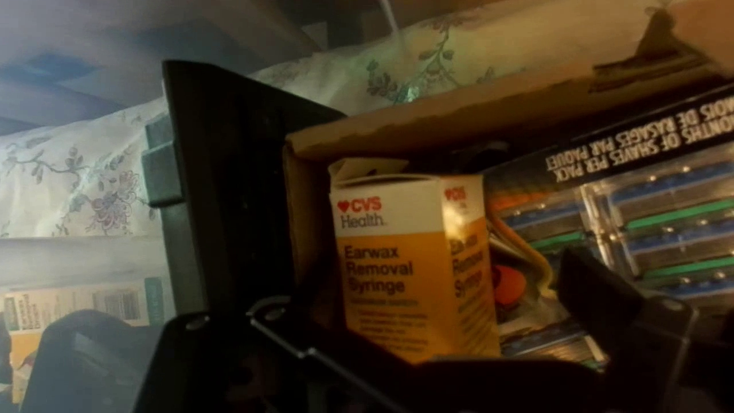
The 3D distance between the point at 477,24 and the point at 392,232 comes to 14.9cm.
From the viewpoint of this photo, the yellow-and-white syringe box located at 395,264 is 13.4cm away.
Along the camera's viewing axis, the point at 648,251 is 14.0cm out.
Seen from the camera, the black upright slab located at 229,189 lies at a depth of 13.1cm.
